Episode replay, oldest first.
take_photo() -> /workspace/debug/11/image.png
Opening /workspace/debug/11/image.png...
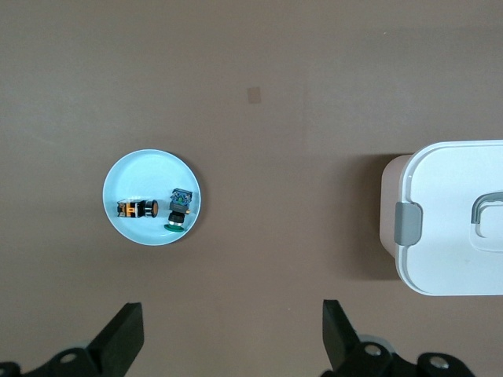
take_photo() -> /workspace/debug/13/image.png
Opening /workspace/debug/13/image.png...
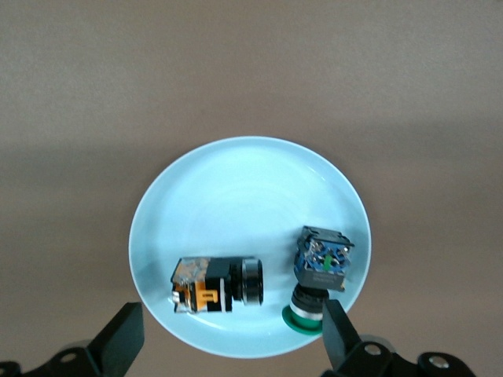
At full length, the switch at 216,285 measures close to 0.066 metres.
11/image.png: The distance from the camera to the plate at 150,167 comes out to 0.583 metres.
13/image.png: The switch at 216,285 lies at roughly 0.219 metres from the camera.
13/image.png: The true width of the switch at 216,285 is 0.041 metres.
